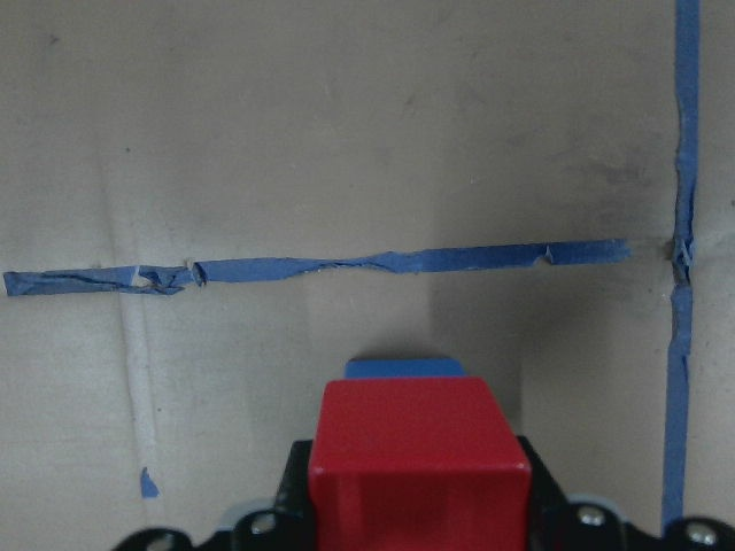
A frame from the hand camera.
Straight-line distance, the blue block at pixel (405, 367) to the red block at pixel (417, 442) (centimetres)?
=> Estimated: 9.3 centimetres.
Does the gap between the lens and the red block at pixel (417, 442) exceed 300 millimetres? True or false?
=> False.
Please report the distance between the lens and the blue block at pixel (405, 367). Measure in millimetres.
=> Roughly 222 millimetres from the viewpoint.
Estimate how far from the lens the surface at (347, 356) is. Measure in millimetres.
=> Depth: 234 millimetres.
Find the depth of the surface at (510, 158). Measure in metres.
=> 0.221 metres.
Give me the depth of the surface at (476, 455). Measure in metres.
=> Its depth is about 0.125 metres.
